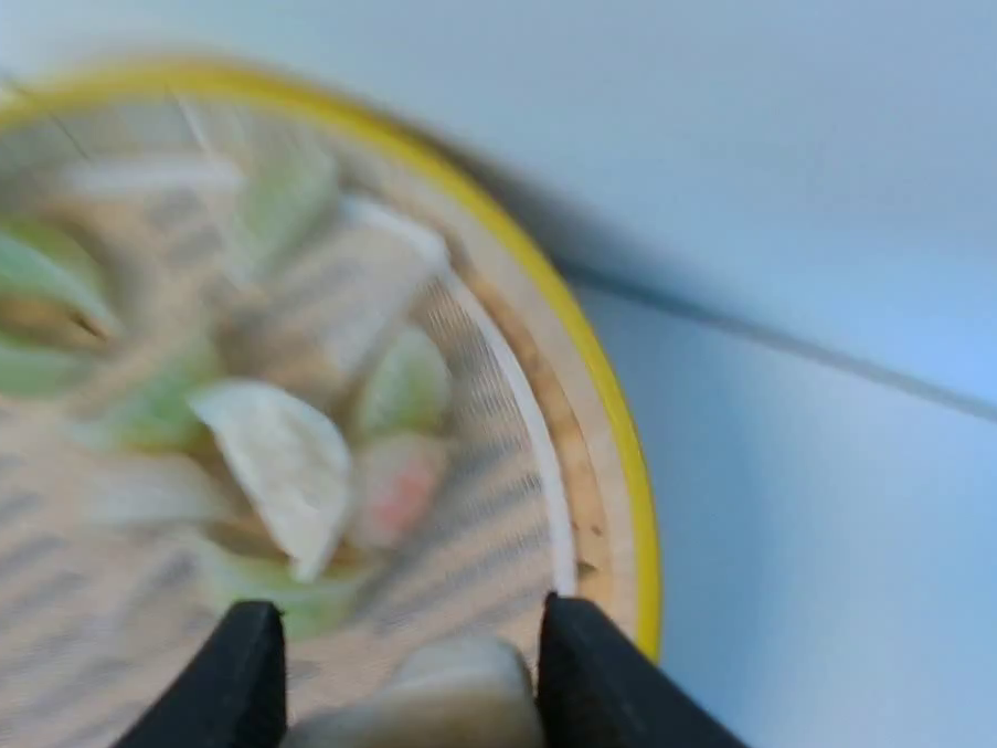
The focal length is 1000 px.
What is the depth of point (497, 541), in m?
0.293
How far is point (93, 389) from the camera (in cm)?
28.7
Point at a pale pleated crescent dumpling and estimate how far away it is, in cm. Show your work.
Position in the image: (284, 449)
Edges: (242, 379), (338, 542)
Apparent size = sqrt((338 - 242)^2 + (542 - 379)^2) = 189 px
Real size ≈ 5.3 cm
Depth = focal length * real size / apparent size = 1000 * 5.3 / 189 = 28.0 cm
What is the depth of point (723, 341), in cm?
33.8
